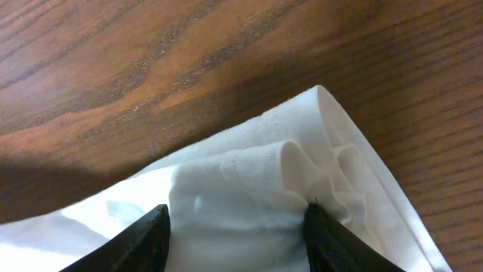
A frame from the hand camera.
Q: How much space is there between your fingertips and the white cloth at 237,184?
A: Straight-line range from the fingertips to the white cloth at 237,184: 0.018 metres.
